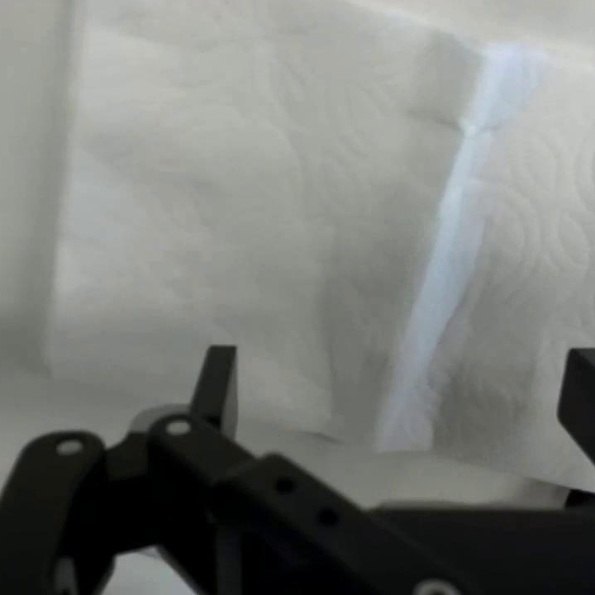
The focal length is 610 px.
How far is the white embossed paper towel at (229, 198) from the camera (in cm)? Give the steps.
Physical size ~ 14.2 cm
Edge pixels: (70, 171), (453, 238)
Apparent size = sqrt((453 - 70)**2 + (238 - 171)**2) = 389 px
Depth = focal length * physical size / apparent size = 610 * 14.2 / 389 = 22.3 cm
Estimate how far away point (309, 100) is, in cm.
20.1
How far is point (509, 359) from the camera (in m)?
0.269
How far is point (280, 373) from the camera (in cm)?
27.2
